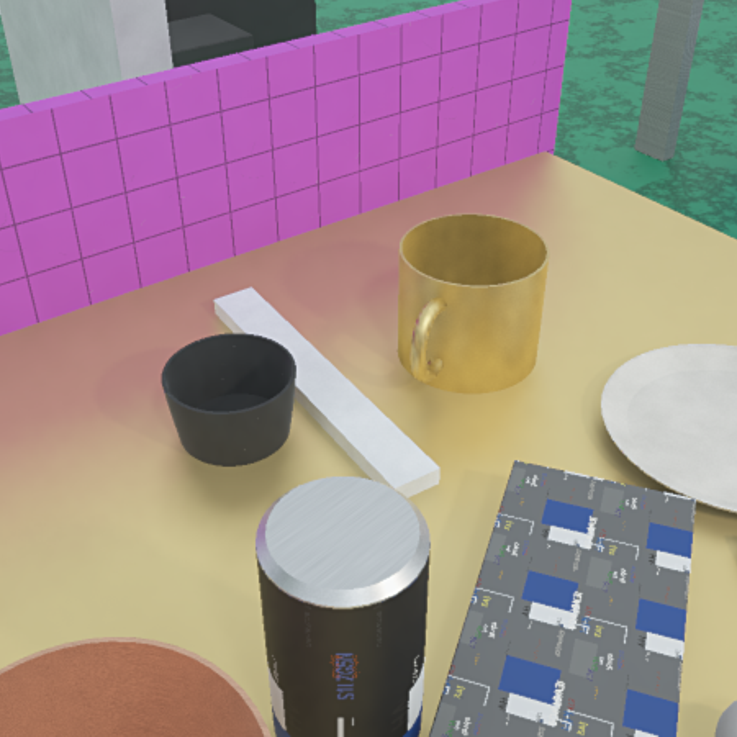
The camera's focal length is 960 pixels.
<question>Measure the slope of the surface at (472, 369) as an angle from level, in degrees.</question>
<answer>roughly 90°</answer>
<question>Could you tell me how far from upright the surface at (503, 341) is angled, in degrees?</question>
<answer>roughly 0°</answer>
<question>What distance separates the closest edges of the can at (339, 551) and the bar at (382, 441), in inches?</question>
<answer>roughly 4.2 inches</answer>
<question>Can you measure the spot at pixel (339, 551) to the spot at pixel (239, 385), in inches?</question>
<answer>roughly 11.1 inches</answer>
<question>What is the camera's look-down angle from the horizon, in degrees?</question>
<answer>roughly 37°</answer>
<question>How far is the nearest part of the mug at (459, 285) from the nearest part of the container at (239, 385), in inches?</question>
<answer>roughly 2.7 inches</answer>
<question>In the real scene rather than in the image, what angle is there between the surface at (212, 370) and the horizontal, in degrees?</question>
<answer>roughly 82°</answer>
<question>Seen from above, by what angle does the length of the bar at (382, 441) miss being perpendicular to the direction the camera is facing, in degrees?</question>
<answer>roughly 57°</answer>
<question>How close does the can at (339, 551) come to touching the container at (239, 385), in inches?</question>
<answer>roughly 5.6 inches</answer>
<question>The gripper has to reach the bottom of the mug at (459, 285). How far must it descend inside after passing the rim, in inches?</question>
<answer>roughly 3.0 inches</answer>
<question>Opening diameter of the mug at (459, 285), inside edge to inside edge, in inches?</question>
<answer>roughly 3.6 inches</answer>
